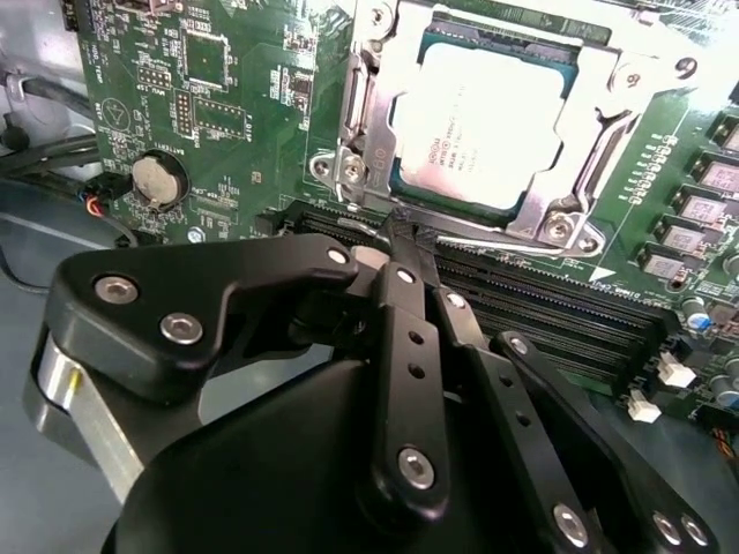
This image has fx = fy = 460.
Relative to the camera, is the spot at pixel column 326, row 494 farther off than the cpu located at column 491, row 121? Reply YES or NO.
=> NO
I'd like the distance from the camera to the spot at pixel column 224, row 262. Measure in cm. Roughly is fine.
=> 9 centimetres
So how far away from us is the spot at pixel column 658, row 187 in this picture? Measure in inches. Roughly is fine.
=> 5 inches
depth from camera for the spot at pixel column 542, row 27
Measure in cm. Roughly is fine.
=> 12 centimetres
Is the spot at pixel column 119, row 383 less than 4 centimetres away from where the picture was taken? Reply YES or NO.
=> NO
